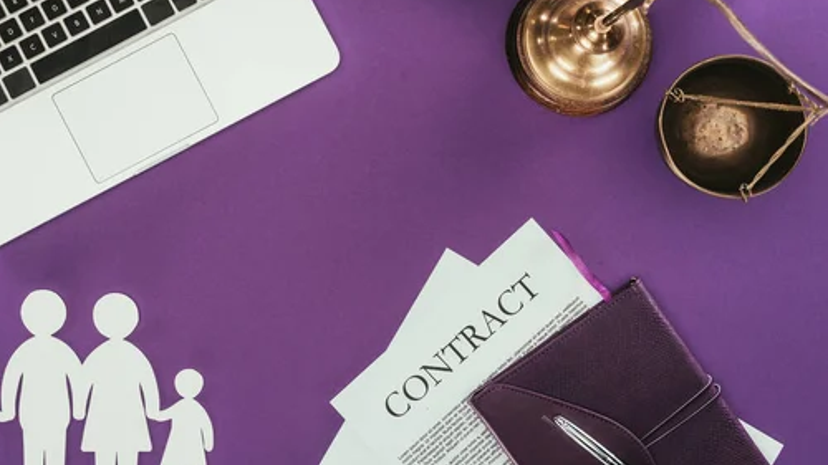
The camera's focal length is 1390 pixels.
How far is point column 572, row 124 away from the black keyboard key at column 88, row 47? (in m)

0.43 m.

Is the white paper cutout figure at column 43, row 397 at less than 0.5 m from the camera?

No.

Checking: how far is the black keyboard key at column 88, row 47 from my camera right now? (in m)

1.20 m.

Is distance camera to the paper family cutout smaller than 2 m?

Yes.

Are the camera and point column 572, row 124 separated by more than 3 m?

No.

